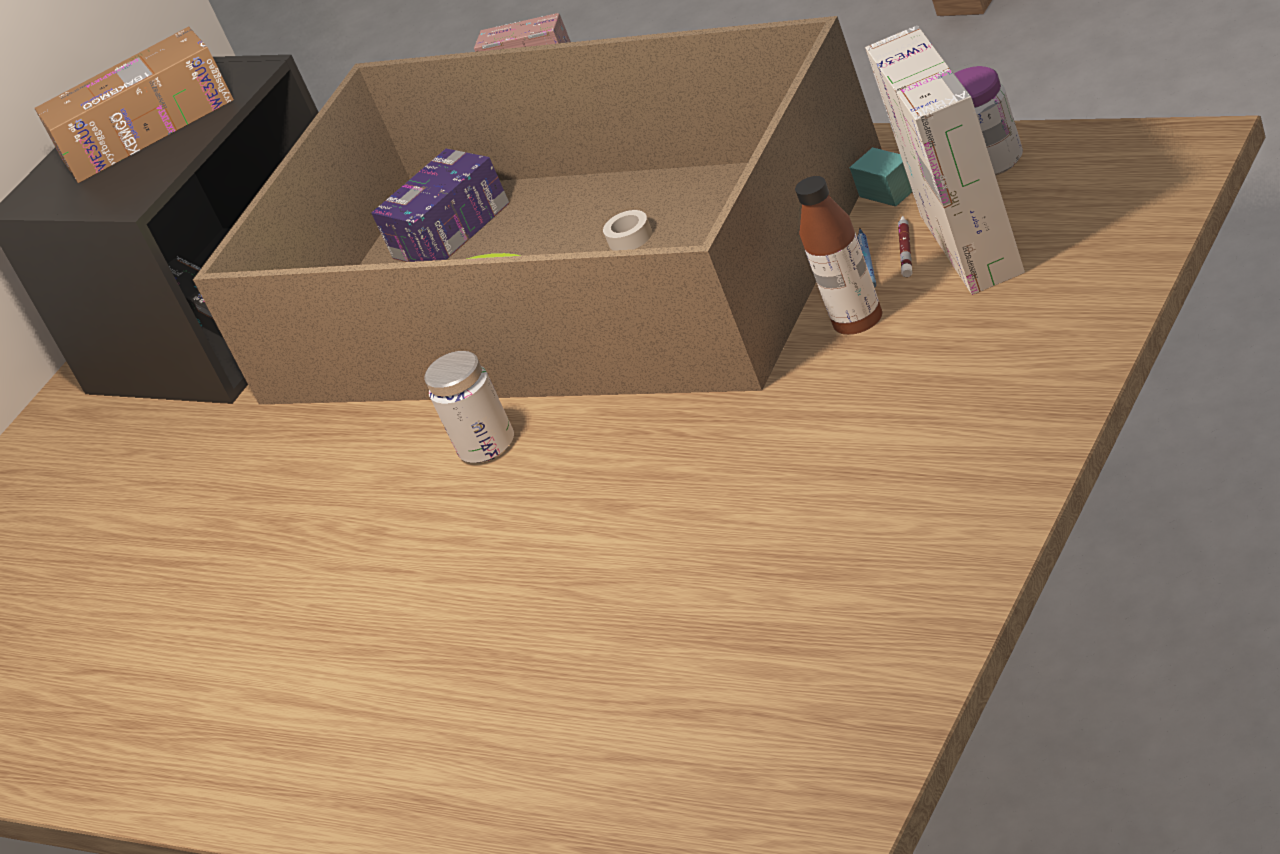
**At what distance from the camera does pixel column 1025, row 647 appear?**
Pixel column 1025, row 647 sits about 3.15 m away.

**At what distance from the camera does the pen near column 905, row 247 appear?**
The pen near column 905, row 247 sits about 2.73 m away.

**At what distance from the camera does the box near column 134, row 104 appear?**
The box near column 134, row 104 sits about 2.90 m away.

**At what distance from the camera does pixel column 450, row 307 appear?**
Pixel column 450, row 307 sits about 2.72 m away.

